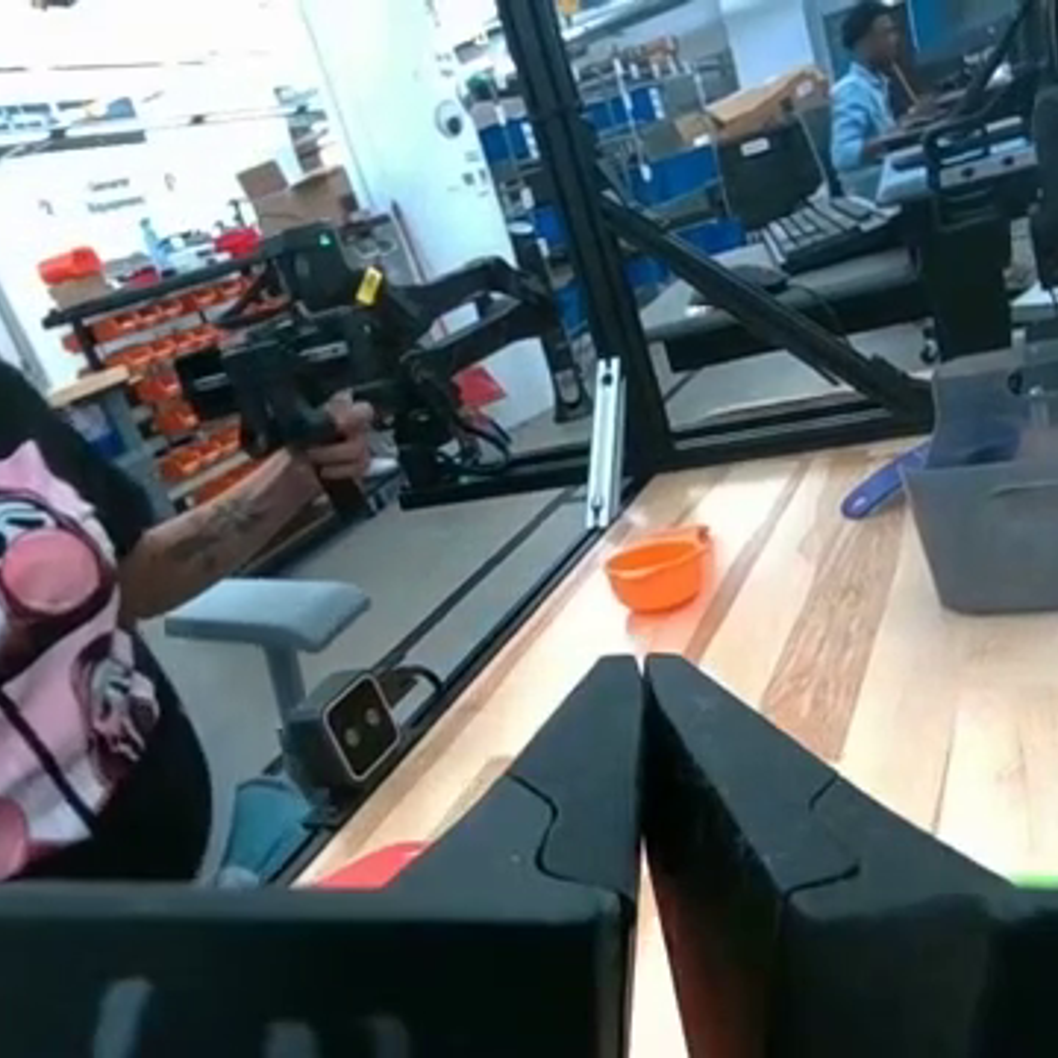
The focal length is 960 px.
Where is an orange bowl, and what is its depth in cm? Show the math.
Location: (653, 568)
Edge pixels: (608, 583), (706, 561)
Size in the image = sqrt((706 - 608)^2 + (583 - 561)^2) = 100 px
Physical size: about 6.1 cm
Distance = focal length * physical size / size in the image = 960 * 6.1 / 100 = 58.6 cm
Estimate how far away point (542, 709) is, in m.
0.519
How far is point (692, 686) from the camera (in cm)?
9.4
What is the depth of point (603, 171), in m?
0.773
